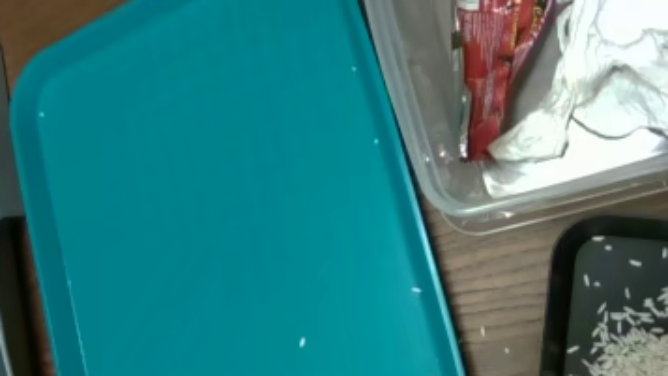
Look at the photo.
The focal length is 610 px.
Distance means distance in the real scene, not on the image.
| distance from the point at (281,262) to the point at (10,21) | 33.6 centimeters |
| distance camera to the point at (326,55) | 40.0 centimeters |
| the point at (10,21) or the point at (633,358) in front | the point at (633,358) |
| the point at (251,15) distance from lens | 42.6 centimeters |
